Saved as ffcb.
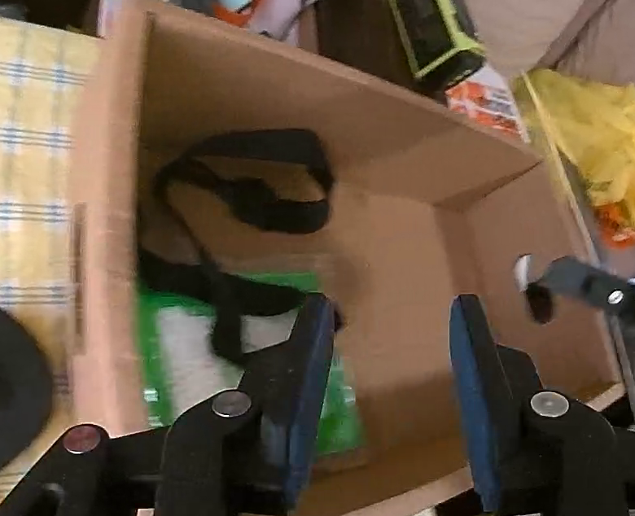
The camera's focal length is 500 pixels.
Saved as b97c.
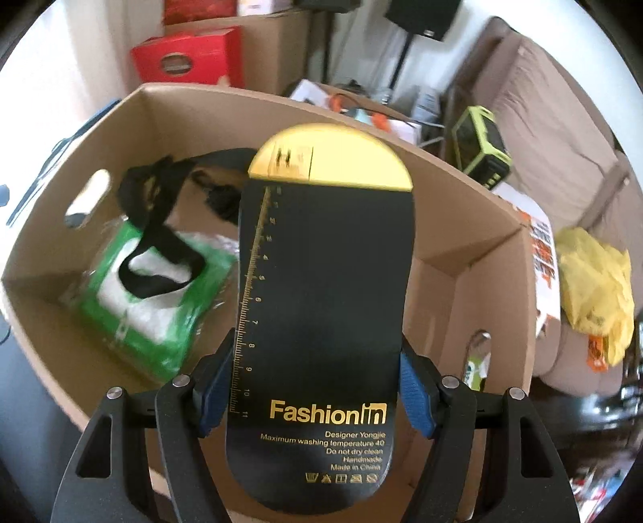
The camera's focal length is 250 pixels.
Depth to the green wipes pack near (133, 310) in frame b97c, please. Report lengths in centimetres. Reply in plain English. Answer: The camera is separated from the green wipes pack near (133, 310) in frame b97c by 16.9 cm.
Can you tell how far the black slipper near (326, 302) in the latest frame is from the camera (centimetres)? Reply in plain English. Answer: As far as I can tell, the black slipper near (326, 302) in the latest frame is 10.6 cm from the camera.
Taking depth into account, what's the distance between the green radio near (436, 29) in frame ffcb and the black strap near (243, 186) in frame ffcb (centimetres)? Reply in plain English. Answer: A straight line from the green radio near (436, 29) in frame ffcb to the black strap near (243, 186) in frame ffcb would be 36.9 cm long.
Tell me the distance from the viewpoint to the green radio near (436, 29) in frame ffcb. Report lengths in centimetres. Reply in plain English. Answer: As far as I can tell, the green radio near (436, 29) in frame ffcb is 55.1 cm from the camera.
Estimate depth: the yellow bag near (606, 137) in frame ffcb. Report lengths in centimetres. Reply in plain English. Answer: Seen from the camera, the yellow bag near (606, 137) in frame ffcb lies at a depth of 98.5 cm.
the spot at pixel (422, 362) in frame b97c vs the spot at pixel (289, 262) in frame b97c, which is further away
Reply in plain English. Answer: Between the spot at pixel (422, 362) in frame b97c and the spot at pixel (289, 262) in frame b97c, the object deeper in the scene is the spot at pixel (289, 262) in frame b97c.
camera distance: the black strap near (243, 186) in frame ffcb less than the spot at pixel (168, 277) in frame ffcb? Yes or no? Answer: no
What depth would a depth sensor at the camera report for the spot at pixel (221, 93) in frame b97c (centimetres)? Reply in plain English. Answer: From where the picture was taken, the spot at pixel (221, 93) in frame b97c is about 15.0 cm away.
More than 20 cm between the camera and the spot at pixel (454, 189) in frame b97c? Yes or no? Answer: no
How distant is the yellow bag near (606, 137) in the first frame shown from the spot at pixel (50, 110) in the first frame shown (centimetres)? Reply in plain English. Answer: The yellow bag near (606, 137) in the first frame shown lies at a distance from the spot at pixel (50, 110) in the first frame shown of about 110.3 cm.
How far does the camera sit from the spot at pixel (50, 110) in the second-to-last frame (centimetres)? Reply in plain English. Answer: The spot at pixel (50, 110) in the second-to-last frame sits 27.5 cm from the camera.
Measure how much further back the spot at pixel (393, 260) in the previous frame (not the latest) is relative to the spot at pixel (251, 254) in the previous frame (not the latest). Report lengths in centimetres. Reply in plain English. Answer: From the viewpoint, the spot at pixel (393, 260) in the previous frame (not the latest) is farther than the spot at pixel (251, 254) in the previous frame (not the latest) by approximately 8.6 cm.
